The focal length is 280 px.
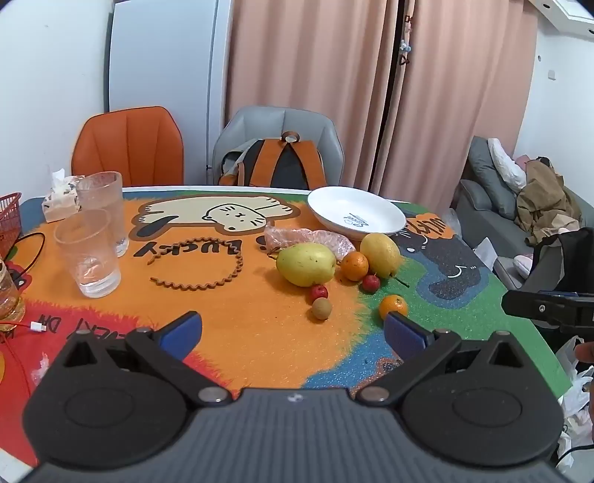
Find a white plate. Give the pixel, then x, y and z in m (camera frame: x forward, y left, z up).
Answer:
(356, 213), at (0.589, -0.135, 0.073)

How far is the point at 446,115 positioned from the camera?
159.7 cm

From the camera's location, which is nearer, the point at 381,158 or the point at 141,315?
the point at 141,315

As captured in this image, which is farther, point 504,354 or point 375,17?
point 375,17

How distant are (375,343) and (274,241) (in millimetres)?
216

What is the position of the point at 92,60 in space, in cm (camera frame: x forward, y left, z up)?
(69.8, 82.6, 76.4)

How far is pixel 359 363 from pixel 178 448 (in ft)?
0.925

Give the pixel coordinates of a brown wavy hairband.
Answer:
(194, 287)

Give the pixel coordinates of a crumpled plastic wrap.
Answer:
(307,237)

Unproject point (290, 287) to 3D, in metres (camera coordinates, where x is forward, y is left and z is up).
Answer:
(0.382, 0.006, -0.055)

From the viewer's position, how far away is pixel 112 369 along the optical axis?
2.35 inches

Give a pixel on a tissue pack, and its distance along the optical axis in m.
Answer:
(59, 198), 0.422 m

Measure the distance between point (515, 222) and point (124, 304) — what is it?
2.343 metres

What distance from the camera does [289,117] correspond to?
0.983 meters

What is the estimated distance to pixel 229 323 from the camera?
0.314m

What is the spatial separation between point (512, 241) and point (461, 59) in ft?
4.315

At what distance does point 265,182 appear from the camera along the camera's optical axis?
0.846 meters

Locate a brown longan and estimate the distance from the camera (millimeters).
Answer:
[322,308], 329 millimeters

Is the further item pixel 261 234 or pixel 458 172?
pixel 458 172

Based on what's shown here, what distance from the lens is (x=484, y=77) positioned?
1.428 m

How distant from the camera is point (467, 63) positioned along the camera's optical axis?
4.445 feet

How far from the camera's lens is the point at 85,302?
292mm

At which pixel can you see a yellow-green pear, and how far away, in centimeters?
[304, 263], 35.2 centimeters
